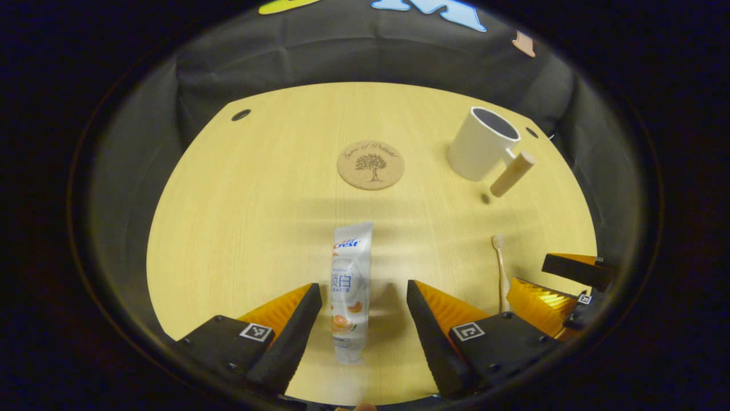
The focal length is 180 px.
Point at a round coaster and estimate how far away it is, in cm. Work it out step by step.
Position in the image: (371, 166)
Endpoints: (337, 165), (404, 165)
Size in the image = 404 - 337 = 67 px
Actual size ≈ 9.2 cm
Depth = focal length × actual size / size in the image = 180 × 9.2 / 67 = 24.7 cm
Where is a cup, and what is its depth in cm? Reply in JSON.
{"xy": [487, 137], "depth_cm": 16.9}
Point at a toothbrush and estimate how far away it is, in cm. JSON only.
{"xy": [498, 238], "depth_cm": 19.6}
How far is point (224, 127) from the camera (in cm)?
30.3
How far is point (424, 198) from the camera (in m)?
0.22
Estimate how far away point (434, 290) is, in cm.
12.5
